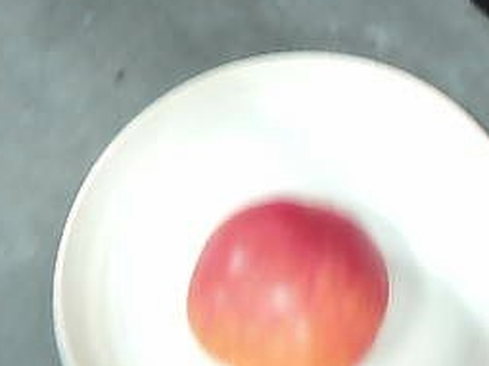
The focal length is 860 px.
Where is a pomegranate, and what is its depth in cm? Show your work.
Location: (290, 296)
Edge pixels: (192, 330), (385, 258)
Size in pixels = √((385 - 192)² + (330 - 258)²) = 206 px
True size ≈ 7.9 cm
Distance from the camera = focal length · true size / size in pixels = 860 · 7.9 / 206 = 33.0 cm
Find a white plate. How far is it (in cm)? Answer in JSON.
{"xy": [457, 188], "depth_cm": 38.3}
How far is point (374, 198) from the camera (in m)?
0.396
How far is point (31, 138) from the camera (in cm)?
41.4
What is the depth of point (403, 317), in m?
0.379
